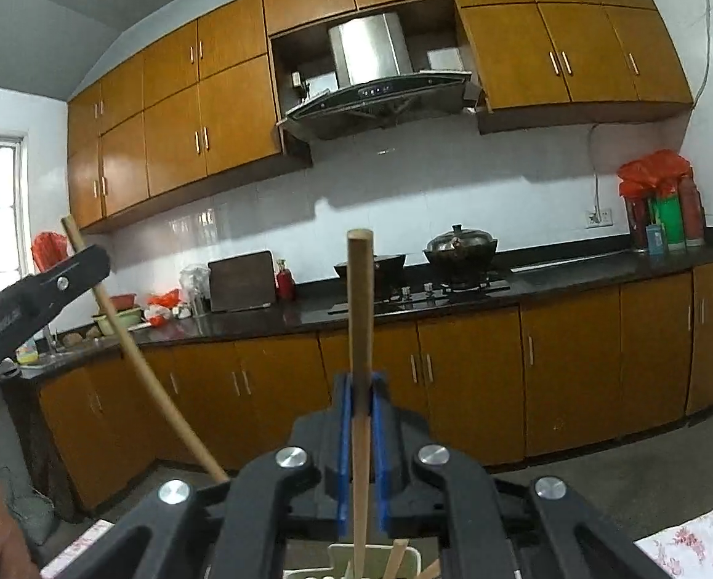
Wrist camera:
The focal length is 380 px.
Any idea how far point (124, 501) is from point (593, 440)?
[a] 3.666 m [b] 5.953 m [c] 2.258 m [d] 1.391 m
c

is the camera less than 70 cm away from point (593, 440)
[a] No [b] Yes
a

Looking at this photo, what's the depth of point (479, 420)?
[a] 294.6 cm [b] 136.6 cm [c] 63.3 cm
b

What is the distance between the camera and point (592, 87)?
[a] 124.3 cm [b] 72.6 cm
a

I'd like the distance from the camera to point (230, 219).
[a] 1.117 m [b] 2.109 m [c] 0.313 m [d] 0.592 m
b

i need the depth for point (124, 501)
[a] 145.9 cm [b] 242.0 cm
a

